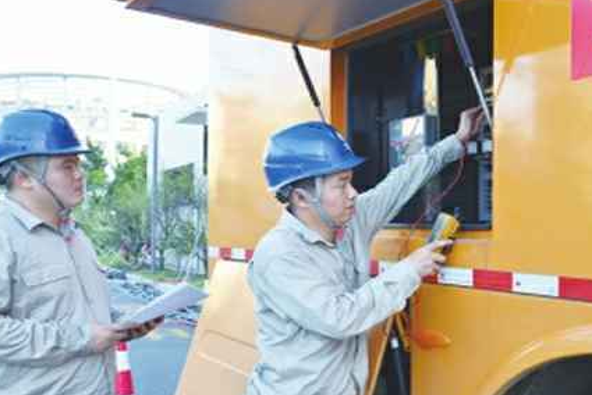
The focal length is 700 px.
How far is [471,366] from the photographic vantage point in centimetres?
205

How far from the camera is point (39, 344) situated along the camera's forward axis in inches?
87.2

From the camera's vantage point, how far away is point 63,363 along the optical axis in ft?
7.60

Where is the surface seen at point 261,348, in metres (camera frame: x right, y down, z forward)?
(-0.12, 0.52, 2.40)

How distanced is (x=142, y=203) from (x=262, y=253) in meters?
19.6

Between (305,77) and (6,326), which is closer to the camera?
(6,326)

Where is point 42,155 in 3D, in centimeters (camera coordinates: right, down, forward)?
(-85, -14, 240)

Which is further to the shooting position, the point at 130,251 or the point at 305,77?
the point at 130,251

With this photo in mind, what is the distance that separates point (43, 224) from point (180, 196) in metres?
16.1

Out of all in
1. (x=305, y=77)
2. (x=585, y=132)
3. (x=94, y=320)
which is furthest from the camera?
(x=305, y=77)

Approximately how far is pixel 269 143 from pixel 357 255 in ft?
1.62

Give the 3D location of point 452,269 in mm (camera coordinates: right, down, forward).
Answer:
(488, 224, 2147)

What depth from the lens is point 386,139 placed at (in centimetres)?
298

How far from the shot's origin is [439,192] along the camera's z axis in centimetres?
272

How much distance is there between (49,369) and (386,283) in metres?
1.14

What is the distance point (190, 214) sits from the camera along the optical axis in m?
18.7

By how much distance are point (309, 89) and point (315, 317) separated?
1.13m

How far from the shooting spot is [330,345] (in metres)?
2.22

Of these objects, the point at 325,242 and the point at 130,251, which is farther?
the point at 130,251

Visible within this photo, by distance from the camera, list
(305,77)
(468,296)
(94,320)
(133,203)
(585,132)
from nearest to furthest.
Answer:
(585,132), (468,296), (94,320), (305,77), (133,203)

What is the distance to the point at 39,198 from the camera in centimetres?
243

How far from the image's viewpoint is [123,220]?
22366mm
